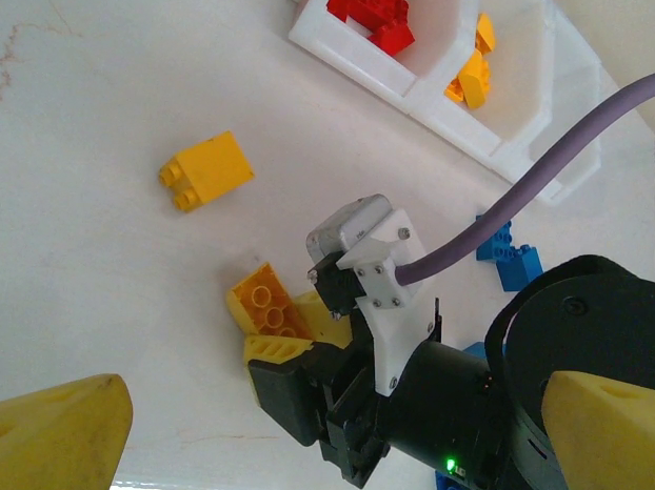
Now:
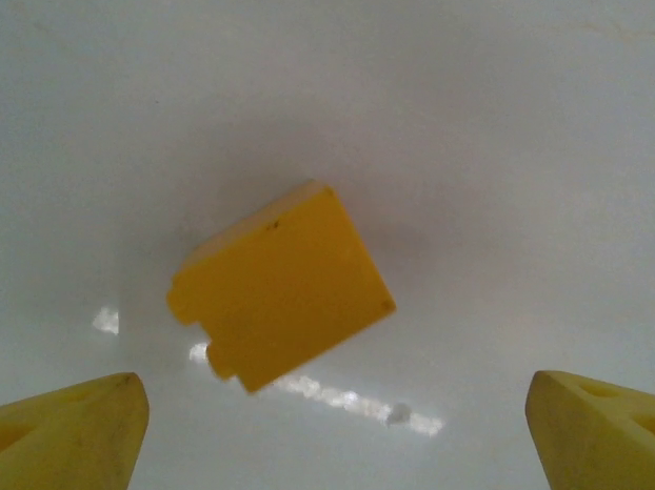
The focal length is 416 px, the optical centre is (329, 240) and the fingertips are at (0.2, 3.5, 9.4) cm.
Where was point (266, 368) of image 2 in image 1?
[209, 191]
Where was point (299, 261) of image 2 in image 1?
[220, 152]
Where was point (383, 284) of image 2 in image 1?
[249, 166]
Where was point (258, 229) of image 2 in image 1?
[205, 141]
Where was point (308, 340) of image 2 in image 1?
[224, 183]
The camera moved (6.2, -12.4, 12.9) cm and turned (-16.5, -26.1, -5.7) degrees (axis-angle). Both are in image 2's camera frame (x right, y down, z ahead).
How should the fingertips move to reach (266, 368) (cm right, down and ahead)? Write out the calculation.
Match in image 1: (209, 191)
Lens distortion: small
Without the rotation = (209, 191) rotated by (16.5, 26.1, 5.7) degrees = (414, 59)
Disparity in y = 59 − 368 = -309 px
Pixels from centre = 59 − 240 = -181 px
Depth = (focal length × move down − pixels from centre × move ahead) ÷ disparity = (416 × (-12.4) − (-181) × 12.9) ÷ (-309) = (-5158.4 − (-2334.9)) ÷ (-309) = -2823.5 ÷ (-309) = 9.1 cm
Right of the camera = (x − centre x) × depth ÷ focal length = (266 − 329) × 9.1 ÷ 416 = -1.4 cm
Down from the camera = (y − centre y) × depth ÷ focal length = (368 − 240) × 9.1 ÷ 416 = 2.8 cm
From the fingertips = (right, down, depth) − fingertips = (-1.4, 2.8, 9.1) − (0.2, 3.5, 9.4) = (-1.6, -0.7, -0.3) cm
Between the fingers? yes
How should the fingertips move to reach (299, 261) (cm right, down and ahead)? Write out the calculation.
Match in image 1: (220, 152)
Lens distortion: small
Without the rotation = (220, 152) rotated by (16.5, 26.1, 5.7) degrees = (430, 13)
Disparity in y = 13 − 261 = -248 px
Pixels from centre = 13 − 240 = -227 px
Depth = (focal length × move down − pixels from centre × move ahead) ÷ disparity = (416 × (-12.4) − (-227) × 12.9) ÷ (-248) = (-5158.4 − (-2928.3)) ÷ (-248) = -2230.1 ÷ (-248) = 9.0 cm
Right of the camera = (x − centre x) × depth ÷ focal length = (299 − 329) × 9.0 ÷ 416 = -0.6 cm
Down from the camera = (y − centre y) × depth ÷ focal length = (261 − 240) × 9.0 ÷ 416 = 0.5 cm
From the fingertips = (right, down, depth) − fingertips = (-0.6, 0.5, 9.0) − (0.2, 3.5, 9.4) = (-0.8, -3.0, -0.4) cm
Between the fingers? no
